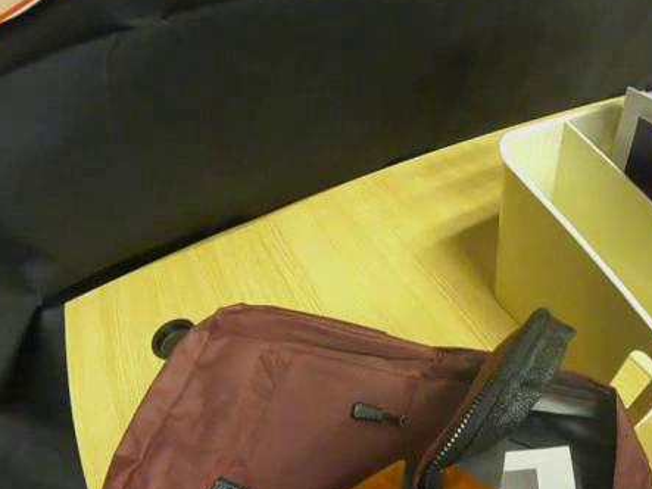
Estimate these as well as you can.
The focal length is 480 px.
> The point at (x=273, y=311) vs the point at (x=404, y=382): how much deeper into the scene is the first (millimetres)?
51 millimetres.
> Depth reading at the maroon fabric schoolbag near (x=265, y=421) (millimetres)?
306 millimetres.
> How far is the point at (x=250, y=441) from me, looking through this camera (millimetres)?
295 millimetres.
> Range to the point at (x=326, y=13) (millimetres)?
389 millimetres.
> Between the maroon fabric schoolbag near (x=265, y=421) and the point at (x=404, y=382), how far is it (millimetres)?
104 millimetres.
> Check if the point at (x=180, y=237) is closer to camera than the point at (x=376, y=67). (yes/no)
No.
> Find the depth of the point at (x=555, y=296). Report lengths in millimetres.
350 millimetres.
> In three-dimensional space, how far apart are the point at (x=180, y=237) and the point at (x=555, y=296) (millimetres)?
436 millimetres.
